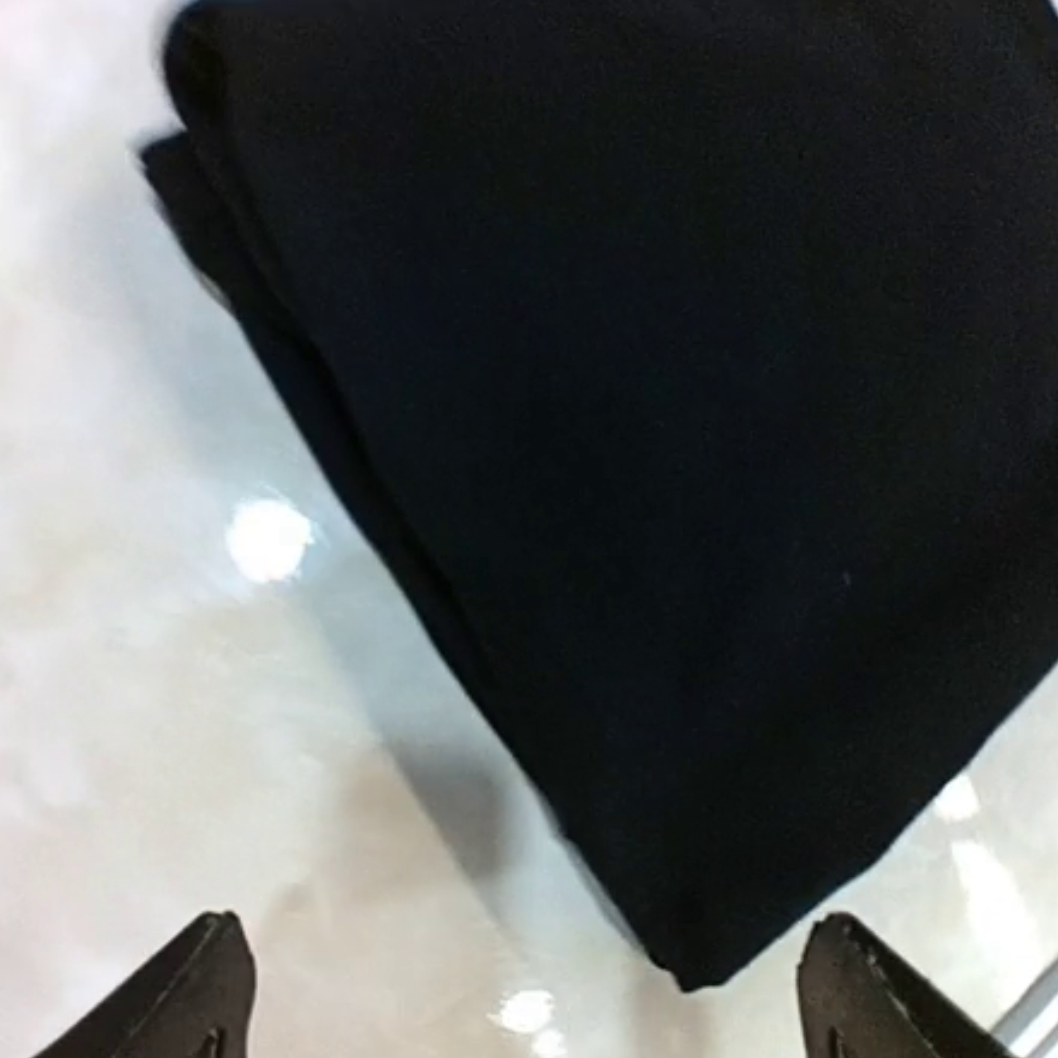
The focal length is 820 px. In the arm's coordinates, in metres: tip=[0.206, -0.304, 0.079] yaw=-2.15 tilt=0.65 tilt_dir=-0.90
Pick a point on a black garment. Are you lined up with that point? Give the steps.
Black garment: pixel (712, 328)
Spot straight below the gripper: (441, 850)
Error right in the picture ≈ 0.060 m
Error up in the picture ≈ 0.119 m
Picture right, in the arm's axes = (cos(yaw), sin(yaw)) = (cos(-2.15), sin(-2.15)) = (-0.547, -0.837)
Picture up, in the arm's axes = (-sin(yaw), cos(yaw)) = (0.837, -0.547)
Move = error right * picture right + error up * picture up = 0.060 * (-0.547, -0.837) + 0.119 * (0.837, -0.547) = (0.067, -0.115) m
Goal = tip + move = (0.206, -0.304) + (0.067, -0.115) = (0.273, -0.419) m
Length of the move = sqrt(0.067^2 + (-0.115)^2) = 0.133 m
Lined up (within 0.02 m)? 0.133 >= 0.02, so no
